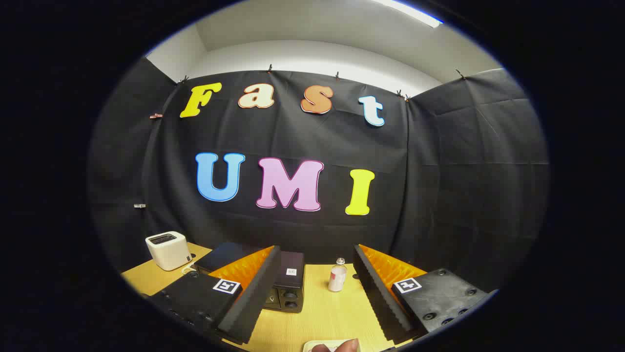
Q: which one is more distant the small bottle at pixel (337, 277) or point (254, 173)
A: Point (254, 173).
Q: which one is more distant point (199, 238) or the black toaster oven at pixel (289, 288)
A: Point (199, 238).
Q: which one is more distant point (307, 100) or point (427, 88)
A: Point (427, 88).
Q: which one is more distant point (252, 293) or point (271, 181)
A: Point (271, 181).
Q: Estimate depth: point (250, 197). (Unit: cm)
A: Approx. 80.1 centimeters.
